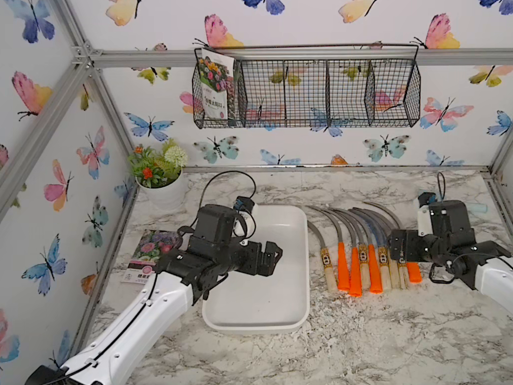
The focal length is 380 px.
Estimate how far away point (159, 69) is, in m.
1.00
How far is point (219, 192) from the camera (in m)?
1.18
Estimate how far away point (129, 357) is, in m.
0.45
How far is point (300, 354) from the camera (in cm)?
86.2
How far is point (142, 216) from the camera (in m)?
1.11
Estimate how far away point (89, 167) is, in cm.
101.4
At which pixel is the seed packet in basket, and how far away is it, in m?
(217, 71), 0.889 m
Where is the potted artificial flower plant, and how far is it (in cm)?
(159, 173), 102.6 cm
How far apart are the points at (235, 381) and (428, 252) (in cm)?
50.2
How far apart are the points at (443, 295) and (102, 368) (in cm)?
79.0
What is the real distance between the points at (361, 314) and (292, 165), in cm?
57.0
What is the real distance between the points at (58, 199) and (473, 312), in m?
1.04
